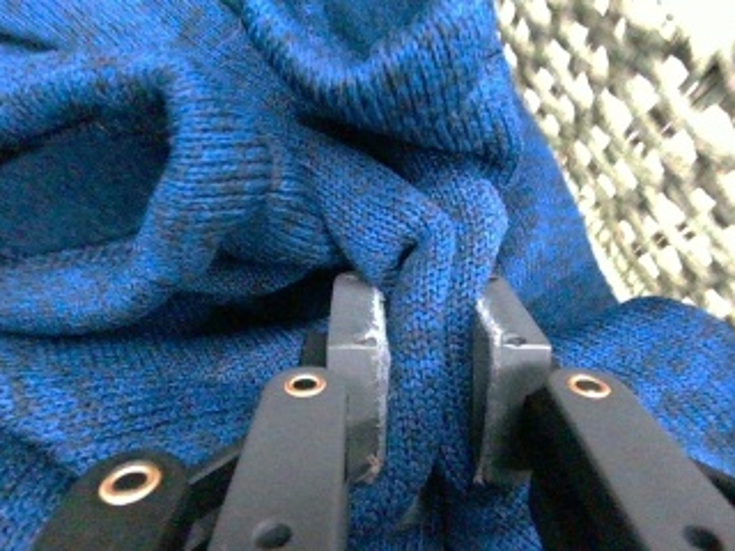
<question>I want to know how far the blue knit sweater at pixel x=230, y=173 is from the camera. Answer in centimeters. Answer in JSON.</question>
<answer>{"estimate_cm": 8.4}</answer>
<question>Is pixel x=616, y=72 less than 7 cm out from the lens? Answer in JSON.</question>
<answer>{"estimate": false}</answer>
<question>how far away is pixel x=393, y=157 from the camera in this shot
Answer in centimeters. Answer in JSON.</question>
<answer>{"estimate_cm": 9.6}</answer>
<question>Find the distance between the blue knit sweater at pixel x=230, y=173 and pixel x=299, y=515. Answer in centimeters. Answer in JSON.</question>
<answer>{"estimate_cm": 5.5}</answer>
